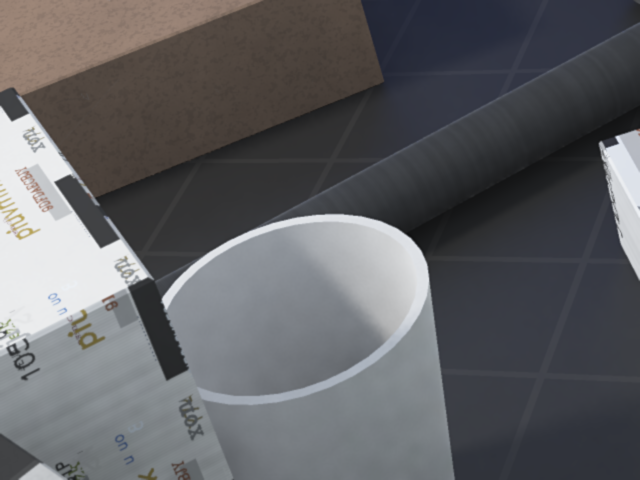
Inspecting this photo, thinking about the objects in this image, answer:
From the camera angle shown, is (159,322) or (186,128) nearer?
(159,322)

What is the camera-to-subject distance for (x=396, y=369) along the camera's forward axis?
18.99 inches

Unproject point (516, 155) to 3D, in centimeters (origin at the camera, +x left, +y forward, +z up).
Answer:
(-6.5, 65.5, 2.8)

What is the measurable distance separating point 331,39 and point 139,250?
10.6 cm

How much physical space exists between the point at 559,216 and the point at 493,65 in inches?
3.96

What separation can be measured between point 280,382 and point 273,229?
0.152 ft

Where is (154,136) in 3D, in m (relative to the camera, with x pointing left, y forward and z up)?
(0.060, 0.720, 0.038)

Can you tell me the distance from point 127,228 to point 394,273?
20.6 cm

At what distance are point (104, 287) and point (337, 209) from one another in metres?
0.27

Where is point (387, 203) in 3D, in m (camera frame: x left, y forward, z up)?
(-0.022, 0.642, 0.012)

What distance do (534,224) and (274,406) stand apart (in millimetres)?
195

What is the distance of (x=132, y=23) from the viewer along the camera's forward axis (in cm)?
71.5

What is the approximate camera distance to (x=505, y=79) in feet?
2.35

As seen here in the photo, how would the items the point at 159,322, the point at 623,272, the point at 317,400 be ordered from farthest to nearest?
1. the point at 623,272
2. the point at 317,400
3. the point at 159,322

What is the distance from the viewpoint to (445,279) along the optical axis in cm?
63.5

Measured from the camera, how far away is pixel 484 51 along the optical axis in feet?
2.42

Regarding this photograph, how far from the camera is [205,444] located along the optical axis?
396 mm

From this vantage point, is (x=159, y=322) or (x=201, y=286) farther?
(x=201, y=286)

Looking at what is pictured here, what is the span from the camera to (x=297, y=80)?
725mm

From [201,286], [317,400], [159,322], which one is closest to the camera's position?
[159,322]

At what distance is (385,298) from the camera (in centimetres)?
53.0

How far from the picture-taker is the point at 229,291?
0.53 m

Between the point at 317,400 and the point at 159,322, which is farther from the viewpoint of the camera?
the point at 317,400
